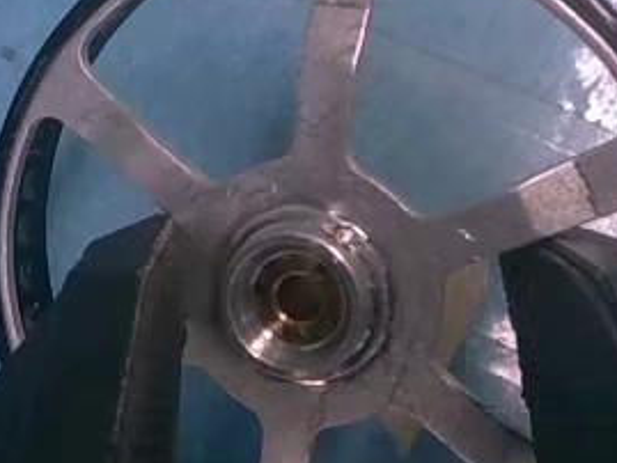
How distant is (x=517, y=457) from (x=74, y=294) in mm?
55

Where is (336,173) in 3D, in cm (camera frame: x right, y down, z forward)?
(0.3, -0.7, 10.1)

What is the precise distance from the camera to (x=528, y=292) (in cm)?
9.9

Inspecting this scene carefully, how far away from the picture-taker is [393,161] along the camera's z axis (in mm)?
132

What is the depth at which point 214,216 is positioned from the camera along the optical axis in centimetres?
10.4

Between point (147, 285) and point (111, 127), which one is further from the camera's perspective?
point (111, 127)

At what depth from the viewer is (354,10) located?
10.1cm

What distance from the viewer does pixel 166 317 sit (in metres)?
0.088

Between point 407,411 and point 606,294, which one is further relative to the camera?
point 407,411

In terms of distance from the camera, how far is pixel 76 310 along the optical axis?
0.081m

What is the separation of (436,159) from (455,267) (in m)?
0.034

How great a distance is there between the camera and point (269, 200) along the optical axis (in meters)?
0.103

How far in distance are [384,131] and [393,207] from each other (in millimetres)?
35

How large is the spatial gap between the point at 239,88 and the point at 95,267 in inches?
2.27

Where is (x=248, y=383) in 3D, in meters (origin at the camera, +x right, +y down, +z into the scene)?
(-0.007, 0.018, 0.107)

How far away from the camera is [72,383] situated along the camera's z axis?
72 millimetres

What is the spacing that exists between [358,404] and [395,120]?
47 millimetres

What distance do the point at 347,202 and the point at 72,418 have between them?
43 millimetres

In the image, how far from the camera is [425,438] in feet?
0.375

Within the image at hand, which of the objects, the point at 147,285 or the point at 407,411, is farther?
the point at 407,411

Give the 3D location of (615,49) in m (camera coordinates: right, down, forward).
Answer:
(0.036, -0.021, 0.106)
